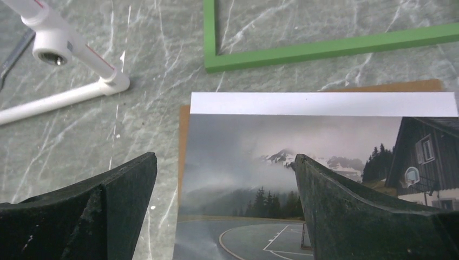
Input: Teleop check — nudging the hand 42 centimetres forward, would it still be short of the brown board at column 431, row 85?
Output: no
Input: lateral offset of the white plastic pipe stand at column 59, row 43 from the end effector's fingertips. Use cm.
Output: I'd say 20.1 centimetres to the left.
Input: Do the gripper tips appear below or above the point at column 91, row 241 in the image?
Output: In the image, the gripper tips are above the point at column 91, row 241.
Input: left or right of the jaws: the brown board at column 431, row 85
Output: Right!
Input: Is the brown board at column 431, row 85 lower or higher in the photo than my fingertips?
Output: In the photo, the brown board at column 431, row 85 appears higher than the fingertips.
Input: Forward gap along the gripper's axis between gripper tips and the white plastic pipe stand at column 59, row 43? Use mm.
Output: Still 172 millimetres.
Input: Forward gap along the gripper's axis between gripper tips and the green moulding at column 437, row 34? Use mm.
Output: Approximately 255 millimetres.
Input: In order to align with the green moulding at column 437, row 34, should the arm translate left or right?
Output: I'm going with right.
